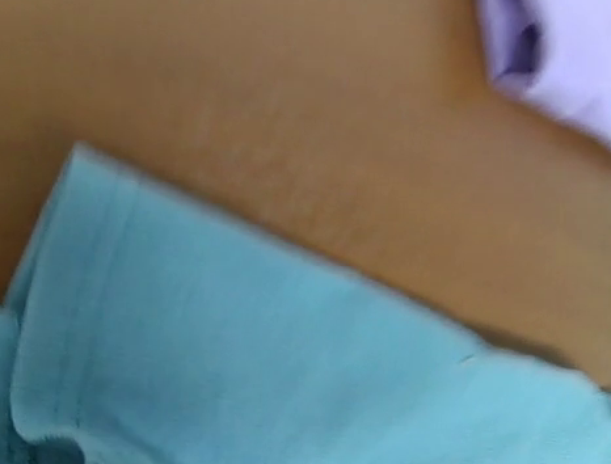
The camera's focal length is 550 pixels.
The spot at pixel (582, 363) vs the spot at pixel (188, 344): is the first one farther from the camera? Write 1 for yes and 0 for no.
1

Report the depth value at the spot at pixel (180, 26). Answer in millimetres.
138

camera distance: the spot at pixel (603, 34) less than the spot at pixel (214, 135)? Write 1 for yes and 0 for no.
0

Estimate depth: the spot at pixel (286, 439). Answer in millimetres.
132

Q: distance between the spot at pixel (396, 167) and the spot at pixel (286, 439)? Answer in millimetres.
87

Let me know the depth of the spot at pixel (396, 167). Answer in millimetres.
169

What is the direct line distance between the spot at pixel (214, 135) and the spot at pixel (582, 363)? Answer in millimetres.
183

